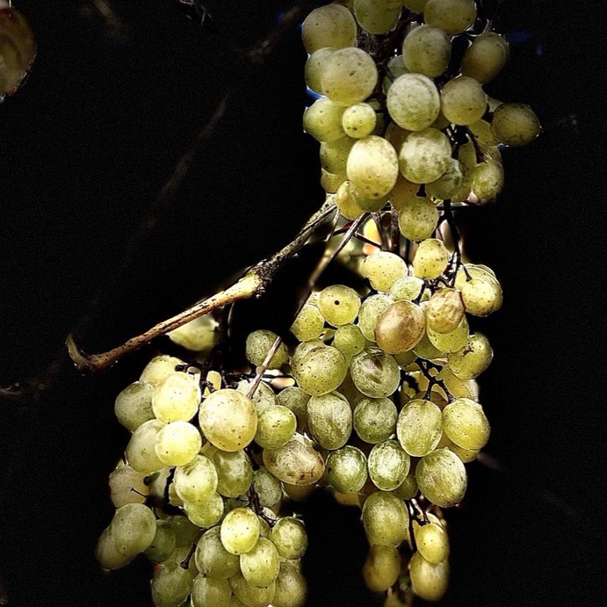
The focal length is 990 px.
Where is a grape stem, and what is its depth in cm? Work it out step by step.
Pixel: (210, 304)
Edge pixels: (81, 371), (336, 211)
Size in the image = sqrt((336 - 81)**2 + (371 - 211)**2) = 301 px
Real size ~ 9.5 cm
Depth = focal length * real size / size in the image = 990 * 9.5 / 301 = 31.2 cm
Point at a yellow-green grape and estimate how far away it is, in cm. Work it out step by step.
Pixel: (372, 165)
Edge pixels: (371, 135), (373, 197)
Size in the image = sqrt((373 - 371)**2 + (197 - 135)**2) = 62 px
Real size ~ 1.7 cm
Depth = focal length * real size / size in the image = 990 * 1.7 / 62 = 27.1 cm
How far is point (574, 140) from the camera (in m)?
0.32
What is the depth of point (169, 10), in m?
0.30
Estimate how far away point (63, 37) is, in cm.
30.5
